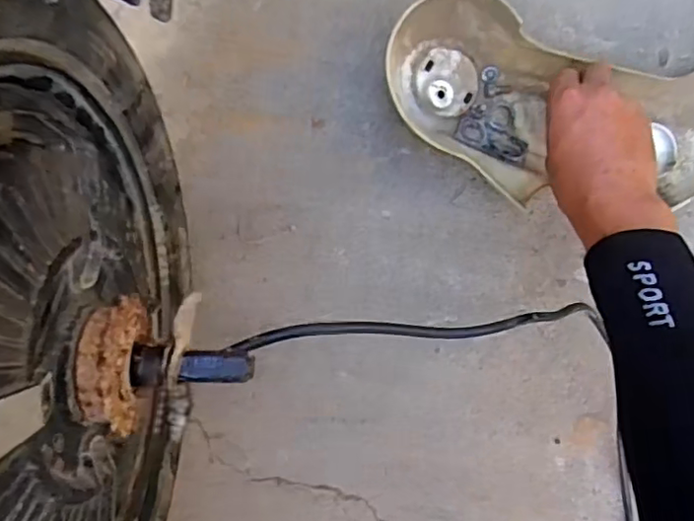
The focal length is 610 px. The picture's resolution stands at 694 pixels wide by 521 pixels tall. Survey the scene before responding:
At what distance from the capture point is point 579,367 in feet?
1.663

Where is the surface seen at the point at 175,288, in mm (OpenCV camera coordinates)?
(-119, 21, 442)

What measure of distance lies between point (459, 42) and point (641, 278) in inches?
10.12

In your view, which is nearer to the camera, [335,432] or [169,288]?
[169,288]

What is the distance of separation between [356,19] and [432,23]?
6.5cm

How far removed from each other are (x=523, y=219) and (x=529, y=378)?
13.7cm

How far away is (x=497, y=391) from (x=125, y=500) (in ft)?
0.964

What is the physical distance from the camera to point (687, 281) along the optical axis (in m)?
0.341

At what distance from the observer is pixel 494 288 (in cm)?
50.8

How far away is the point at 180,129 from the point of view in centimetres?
50.3

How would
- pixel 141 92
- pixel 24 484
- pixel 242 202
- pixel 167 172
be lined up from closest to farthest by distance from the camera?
pixel 24 484 → pixel 141 92 → pixel 167 172 → pixel 242 202

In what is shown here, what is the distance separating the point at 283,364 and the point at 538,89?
1.018 ft

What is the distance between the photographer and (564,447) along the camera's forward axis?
1.654ft

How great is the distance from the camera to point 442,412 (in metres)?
0.507

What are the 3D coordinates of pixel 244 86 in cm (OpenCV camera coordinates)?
(-7.9, -13.7, 50.5)

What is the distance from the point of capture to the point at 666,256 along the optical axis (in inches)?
13.84

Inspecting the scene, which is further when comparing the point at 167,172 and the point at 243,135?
the point at 243,135

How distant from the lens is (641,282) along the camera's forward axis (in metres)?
0.337

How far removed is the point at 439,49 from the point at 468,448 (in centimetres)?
33.0

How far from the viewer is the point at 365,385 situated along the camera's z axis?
1.654ft

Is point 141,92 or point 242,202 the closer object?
point 141,92

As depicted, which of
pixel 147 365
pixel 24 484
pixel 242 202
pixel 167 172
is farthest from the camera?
pixel 242 202

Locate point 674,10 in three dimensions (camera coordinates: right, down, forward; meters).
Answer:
(0.284, -0.217, 0.514)
